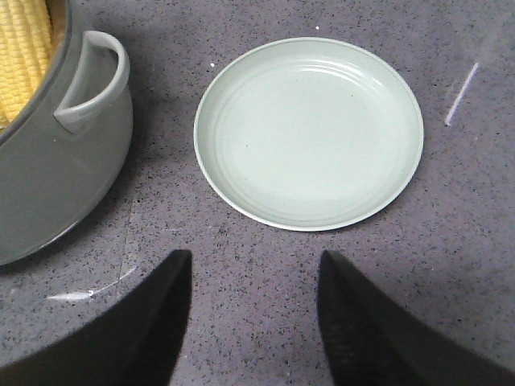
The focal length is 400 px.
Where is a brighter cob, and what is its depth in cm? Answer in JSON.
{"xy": [26, 28], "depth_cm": 27.4}
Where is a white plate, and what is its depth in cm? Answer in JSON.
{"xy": [310, 128], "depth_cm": 37.0}
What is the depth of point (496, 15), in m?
0.42
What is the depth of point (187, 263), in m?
0.12
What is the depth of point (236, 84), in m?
0.39
